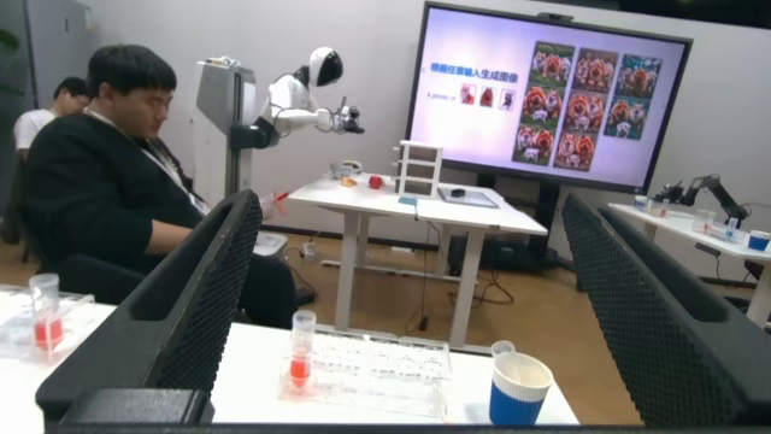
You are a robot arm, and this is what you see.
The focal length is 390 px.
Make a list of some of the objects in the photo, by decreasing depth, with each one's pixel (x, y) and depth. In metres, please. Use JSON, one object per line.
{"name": "large display screen", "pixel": [561, 101], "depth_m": 2.888}
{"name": "white humanoid robot", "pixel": [289, 105], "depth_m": 1.908}
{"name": "blue paper cup", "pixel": [758, 240], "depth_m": 1.847}
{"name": "plastic tube with red liquid", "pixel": [43, 287], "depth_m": 0.543}
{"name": "blue paper cup", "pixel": [522, 383], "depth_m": 0.527}
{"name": "plastic tube with red liquid", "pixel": [304, 321], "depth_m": 0.524}

